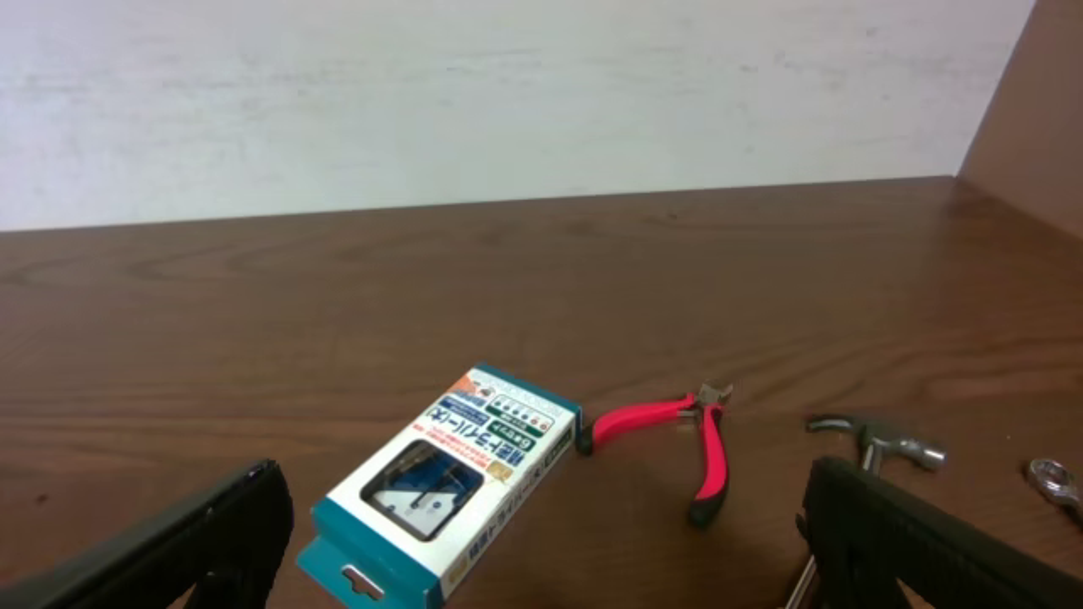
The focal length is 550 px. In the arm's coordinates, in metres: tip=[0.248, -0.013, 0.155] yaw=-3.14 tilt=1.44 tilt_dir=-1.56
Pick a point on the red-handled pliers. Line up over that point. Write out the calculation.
Red-handled pliers: at (704, 403)
Where the gripper would land: below the image
Gap right in the image ≈ 0.092 m
Gap up in the image ≈ 0.189 m
Image right, in the arm's axes = (cos(yaw), sin(yaw)) = (cos(-3.14), sin(-3.14)) = (-1.000, -0.002)
Image up, in the arm's axes = (-sin(yaw), cos(yaw)) = (0.002, -1.000)
Move = gap right × image right + gap up × image up = 0.092 × (-1.000, -0.002) + 0.189 × (0.002, -1.000) = (-0.092, -0.189) m
New position = tip + move = (0.248, -0.013) + (-0.092, -0.189) = (0.156, -0.202) m
Length of the move = √((-0.092)² + (-0.189)²) = 0.210 m
Lined up before moving (within 0.02 m)? 0.210 ≥ 0.02, so no
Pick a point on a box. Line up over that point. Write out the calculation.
Box: at (412, 518)
Where the gripper would land: below the image
Gap right in the image ≈ -0.069 m
Gap up in the image ≈ 0.106 m
Image right, in the arm's axes = (cos(yaw), sin(yaw)) = (cos(-3.14), sin(-3.14)) = (-1.000, -0.002)
Image up, in the arm's axes = (-sin(yaw), cos(yaw)) = (0.002, -1.000)
Move = gap right × image right + gap up × image up = -0.069 × (-1.000, -0.002) + 0.106 × (0.002, -1.000) = (0.069, -0.106) m
New position = tip + move = (0.248, -0.013) + (0.069, -0.106) = (0.317, -0.119) m
Length of the move = √(0.069² + (-0.106)²) = 0.126 m
Lined up before moving (within 0.02 m)? 0.126 ≥ 0.02, so no
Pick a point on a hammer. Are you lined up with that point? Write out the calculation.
Hammer: at (882, 442)
Where the gripper would land: below the image
Gap right in the image ≈ 0.183 m
Gap up in the image ≈ 0.156 m
Image right, in the arm's axes = (cos(yaw), sin(yaw)) = (cos(-3.14), sin(-3.14)) = (-1.000, -0.002)
Image up, in the arm's axes = (-sin(yaw), cos(yaw)) = (0.002, -1.000)
Move = gap right × image right + gap up × image up = 0.183 × (-1.000, -0.002) + 0.156 × (0.002, -1.000) = (-0.183, -0.156) m
New position = tip + move = (0.248, -0.013) + (-0.183, -0.156) = (0.065, -0.169) m
Length of the move = √((-0.183)² + (-0.156)²) = 0.240 m
Lined up (within 0.02 m)? 0.240 ≥ 0.02, so no
